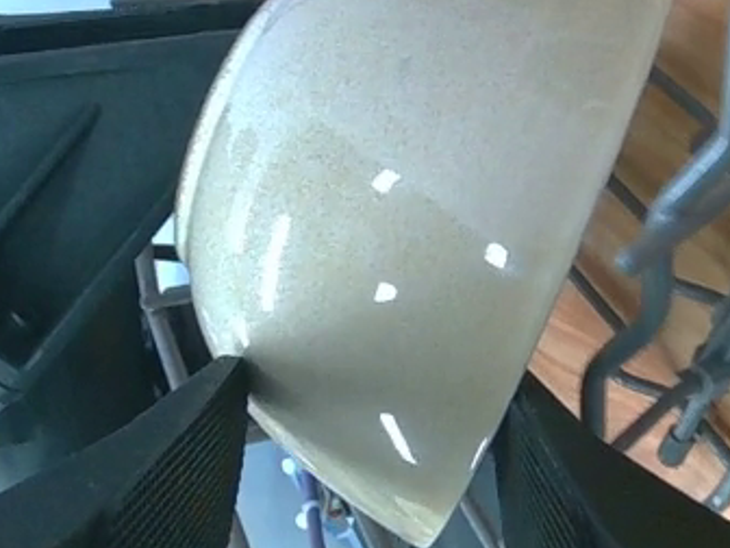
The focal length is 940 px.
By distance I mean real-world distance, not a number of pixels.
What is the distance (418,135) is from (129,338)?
226 millimetres

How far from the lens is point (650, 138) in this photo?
0.204 meters

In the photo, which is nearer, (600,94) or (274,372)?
(600,94)

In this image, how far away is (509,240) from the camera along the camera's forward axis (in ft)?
0.392

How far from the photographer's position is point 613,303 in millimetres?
227

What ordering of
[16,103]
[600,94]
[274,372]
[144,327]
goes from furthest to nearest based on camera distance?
[144,327]
[16,103]
[274,372]
[600,94]

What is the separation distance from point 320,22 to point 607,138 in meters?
0.046

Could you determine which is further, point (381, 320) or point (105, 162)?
point (105, 162)

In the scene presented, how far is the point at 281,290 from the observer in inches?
5.36

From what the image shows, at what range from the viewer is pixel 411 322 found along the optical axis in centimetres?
12.7

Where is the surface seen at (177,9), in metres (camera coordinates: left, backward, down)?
(0.042, -0.209, -0.059)

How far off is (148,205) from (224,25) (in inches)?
1.89

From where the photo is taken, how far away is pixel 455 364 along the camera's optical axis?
0.412 ft

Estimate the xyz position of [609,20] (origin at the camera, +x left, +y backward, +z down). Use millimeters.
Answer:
(-33, -125, -35)

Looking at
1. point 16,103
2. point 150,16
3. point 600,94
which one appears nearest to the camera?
point 600,94

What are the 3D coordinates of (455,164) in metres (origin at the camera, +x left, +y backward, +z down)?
(-0.012, -0.123, -0.014)

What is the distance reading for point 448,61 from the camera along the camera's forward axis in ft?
0.415

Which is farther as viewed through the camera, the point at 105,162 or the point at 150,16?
the point at 150,16

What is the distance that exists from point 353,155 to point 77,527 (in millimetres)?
65

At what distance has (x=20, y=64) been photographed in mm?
173

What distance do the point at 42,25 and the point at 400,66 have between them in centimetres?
11.5

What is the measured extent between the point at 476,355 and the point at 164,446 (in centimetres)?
4.3

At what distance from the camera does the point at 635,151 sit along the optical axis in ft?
0.690
